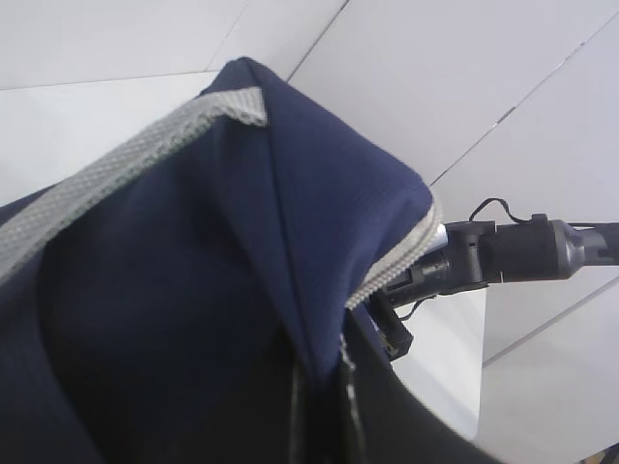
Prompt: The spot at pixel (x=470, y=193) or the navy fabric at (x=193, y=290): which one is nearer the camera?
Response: the navy fabric at (x=193, y=290)

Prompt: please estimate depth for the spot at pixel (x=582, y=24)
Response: 699mm

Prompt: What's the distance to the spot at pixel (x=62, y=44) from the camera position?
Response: 416mm

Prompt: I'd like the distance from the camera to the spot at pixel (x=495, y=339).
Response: 880mm

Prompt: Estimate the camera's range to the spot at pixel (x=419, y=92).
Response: 815mm

